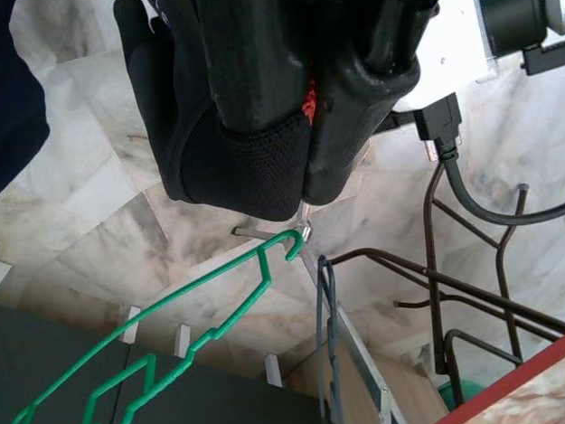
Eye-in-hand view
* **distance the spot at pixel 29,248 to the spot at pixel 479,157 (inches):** 55.4
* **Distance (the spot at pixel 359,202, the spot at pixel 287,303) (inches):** 18.7
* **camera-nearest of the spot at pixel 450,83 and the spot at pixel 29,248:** spot at pixel 450,83
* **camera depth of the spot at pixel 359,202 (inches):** 45.7
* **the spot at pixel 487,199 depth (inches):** 49.4
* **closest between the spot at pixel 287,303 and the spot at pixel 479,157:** spot at pixel 479,157
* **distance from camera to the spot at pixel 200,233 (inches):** 44.1
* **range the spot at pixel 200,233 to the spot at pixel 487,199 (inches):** 39.1
